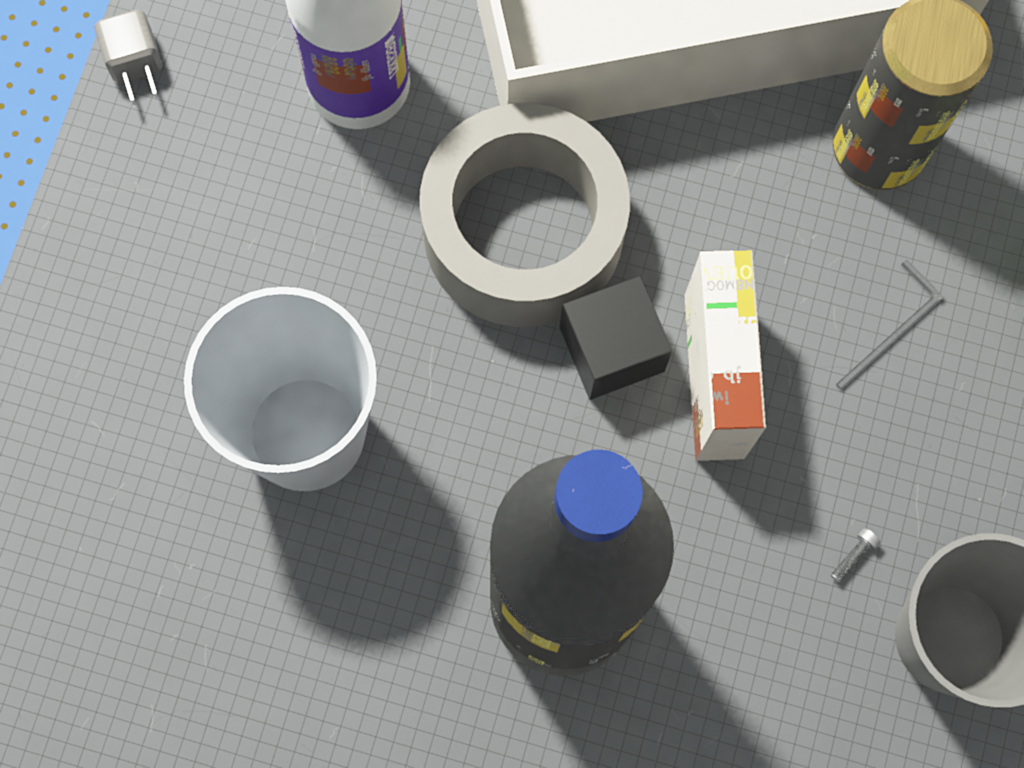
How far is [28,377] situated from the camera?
915 mm

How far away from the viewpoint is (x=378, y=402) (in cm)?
91.3

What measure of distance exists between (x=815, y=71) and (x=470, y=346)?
0.811ft

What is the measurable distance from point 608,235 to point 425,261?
10.8cm

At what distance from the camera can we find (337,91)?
2.972 ft

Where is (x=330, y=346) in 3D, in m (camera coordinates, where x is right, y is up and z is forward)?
(-0.091, 0.019, 0.856)

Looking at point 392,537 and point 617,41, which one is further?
point 617,41

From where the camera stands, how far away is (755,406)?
83.9cm

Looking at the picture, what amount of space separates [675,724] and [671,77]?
0.341 metres

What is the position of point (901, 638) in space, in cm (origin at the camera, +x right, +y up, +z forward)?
(19.3, -12.6, 85.2)

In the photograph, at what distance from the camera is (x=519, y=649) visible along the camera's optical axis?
0.830m

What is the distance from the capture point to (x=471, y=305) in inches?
35.94

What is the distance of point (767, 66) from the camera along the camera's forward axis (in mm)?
933

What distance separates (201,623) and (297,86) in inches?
11.88

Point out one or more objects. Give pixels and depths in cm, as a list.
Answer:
- cube (615,337): 87.9 cm
- cup (968,621): 88.4 cm

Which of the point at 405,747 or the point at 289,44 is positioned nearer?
the point at 405,747

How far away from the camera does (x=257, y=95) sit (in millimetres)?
957
